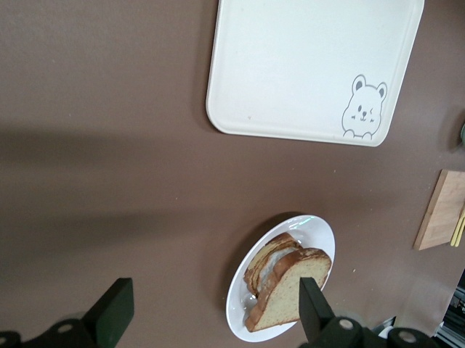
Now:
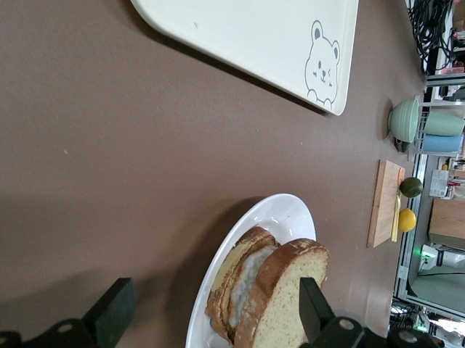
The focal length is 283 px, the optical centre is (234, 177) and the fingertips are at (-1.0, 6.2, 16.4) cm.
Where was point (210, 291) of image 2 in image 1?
[246, 269]
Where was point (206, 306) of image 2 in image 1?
[244, 276]
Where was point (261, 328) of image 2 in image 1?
[272, 297]
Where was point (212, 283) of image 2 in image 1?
[248, 265]
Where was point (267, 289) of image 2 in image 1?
[278, 276]
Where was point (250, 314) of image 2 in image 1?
[266, 287]
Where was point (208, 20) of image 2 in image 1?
[259, 112]
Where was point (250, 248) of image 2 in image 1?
[275, 247]
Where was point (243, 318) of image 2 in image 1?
[263, 289]
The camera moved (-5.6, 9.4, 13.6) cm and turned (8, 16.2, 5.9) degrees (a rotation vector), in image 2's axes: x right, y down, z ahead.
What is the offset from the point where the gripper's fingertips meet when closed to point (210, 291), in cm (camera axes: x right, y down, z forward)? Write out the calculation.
In image 1: (246, 269)
Lens distortion: small
Corrected for the turn = (246, 269) rotated by (-8, -16.2, -5.9) degrees = (176, 321)
Shift in x = 176 - 210 = -34 px
Pixels from centre = 176 - 234 = -58 px
Depth = (focal length * move right - pixels from centre * move ahead) / shift = (283 * (-5.6) - (-58) * 13.6) / (-34) = (-1584.8 - (-788.8)) / (-34) = -796 / (-34) = 23.4 cm
Right of the camera = (x - centre x) * depth / focal length = (210 - 234) * 23.4 / 283 = -2.0 cm
Down from the camera = (y - centre y) * depth / focal length = (291 - 177) * 23.4 / 283 = 9.4 cm
Offset = (right, down, depth) - fingertips = (-2.0, 9.4, 23.4) - (-1.0, 6.2, 16.4) = (-1.0, 3.2, 7.0) cm
Between the fingers? no
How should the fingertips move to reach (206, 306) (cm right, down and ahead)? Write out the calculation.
In image 1: (244, 276)
Lens distortion: small
Corrected for the turn = (244, 276) rotated by (-8, -16.2, -5.9) degrees = (174, 329)
Shift in x = 174 - 206 = -32 px
Pixels from centre = 174 - 234 = -60 px
Depth = (focal length * move right - pixels from centre * move ahead) / shift = (283 * (-5.6) - (-60) * 13.6) / (-32) = (-1584.8 - (-816)) / (-32) = -768.8 / (-32) = 24.0 cm
Right of the camera = (x - centre x) * depth / focal length = (206 - 234) * 24.0 / 283 = -2.4 cm
Down from the camera = (y - centre y) * depth / focal length = (306 - 177) * 24.0 / 283 = 10.9 cm
Offset = (right, down, depth) - fingertips = (-2.4, 10.9, 24.0) - (-1.0, 6.2, 16.4) = (-1.4, 4.7, 7.6) cm
Between the fingers? no
